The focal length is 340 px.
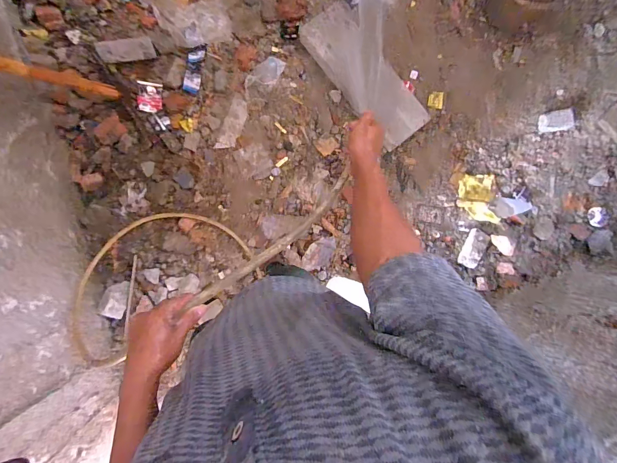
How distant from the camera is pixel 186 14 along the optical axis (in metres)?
1.36

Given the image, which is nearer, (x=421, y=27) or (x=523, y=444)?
(x=523, y=444)

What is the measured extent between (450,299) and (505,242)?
4.161 feet

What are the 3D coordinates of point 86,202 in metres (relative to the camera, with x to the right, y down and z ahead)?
(-0.849, -0.111, 1.297)

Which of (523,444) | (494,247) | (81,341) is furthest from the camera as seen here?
(494,247)

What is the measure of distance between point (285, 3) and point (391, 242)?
132.8 cm

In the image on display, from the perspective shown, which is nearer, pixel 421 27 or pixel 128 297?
pixel 128 297

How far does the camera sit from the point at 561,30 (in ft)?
4.70

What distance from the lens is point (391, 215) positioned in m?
0.46

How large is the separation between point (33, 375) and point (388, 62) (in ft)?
5.12

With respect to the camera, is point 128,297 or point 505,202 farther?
point 505,202

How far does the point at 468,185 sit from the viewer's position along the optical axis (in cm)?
140.7

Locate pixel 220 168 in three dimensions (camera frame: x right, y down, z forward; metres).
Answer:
(-0.351, -0.252, 1.350)

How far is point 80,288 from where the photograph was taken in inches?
45.61

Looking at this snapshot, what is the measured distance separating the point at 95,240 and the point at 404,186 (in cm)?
123.9

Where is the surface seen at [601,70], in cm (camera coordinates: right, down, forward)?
(126.5, -69.5, 146.4)

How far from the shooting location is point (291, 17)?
4.447 ft

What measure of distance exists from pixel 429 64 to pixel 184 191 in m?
1.13

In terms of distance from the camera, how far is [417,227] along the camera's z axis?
1377 mm

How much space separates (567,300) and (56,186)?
1.83 m

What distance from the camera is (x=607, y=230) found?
1.45 meters

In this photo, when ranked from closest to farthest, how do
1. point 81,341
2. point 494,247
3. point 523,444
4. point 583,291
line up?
1. point 523,444
2. point 81,341
3. point 583,291
4. point 494,247

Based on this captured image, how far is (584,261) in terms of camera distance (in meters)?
1.40
